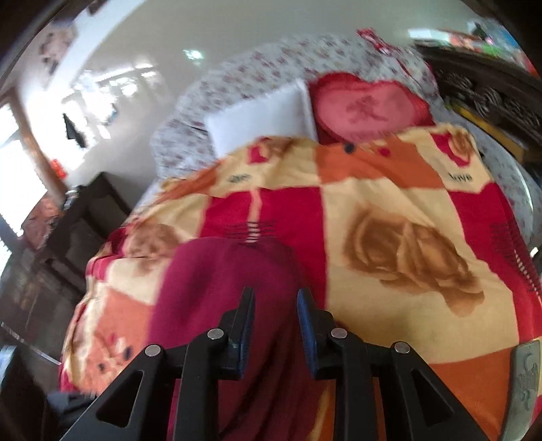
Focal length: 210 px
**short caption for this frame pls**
Gripper over a colorful patterned bed

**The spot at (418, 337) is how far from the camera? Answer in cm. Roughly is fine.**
16 cm

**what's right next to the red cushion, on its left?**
a white pillow

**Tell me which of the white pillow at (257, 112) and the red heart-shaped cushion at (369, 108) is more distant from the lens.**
the white pillow

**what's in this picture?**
A wrist-camera view shows black gripper fingers in front of a bed with a red, orange and cream patterned cover, a bunched maroon cloth and cushions at the far end.

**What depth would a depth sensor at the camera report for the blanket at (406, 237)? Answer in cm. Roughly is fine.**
25 cm

